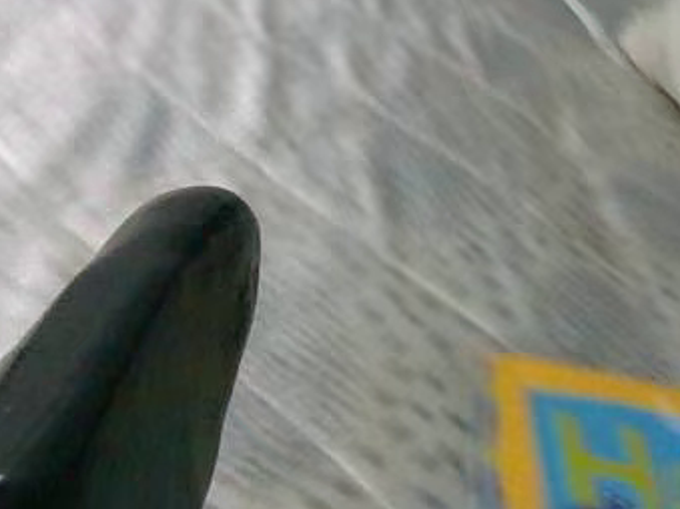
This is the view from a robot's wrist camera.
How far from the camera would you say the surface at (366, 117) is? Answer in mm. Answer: 494 mm
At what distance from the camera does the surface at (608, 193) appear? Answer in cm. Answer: 47.6 cm
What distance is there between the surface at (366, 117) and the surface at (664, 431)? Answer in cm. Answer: 25.7 cm
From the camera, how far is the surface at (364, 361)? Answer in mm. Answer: 339 mm
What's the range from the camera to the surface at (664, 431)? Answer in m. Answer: 0.329 m
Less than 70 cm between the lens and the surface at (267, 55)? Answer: yes
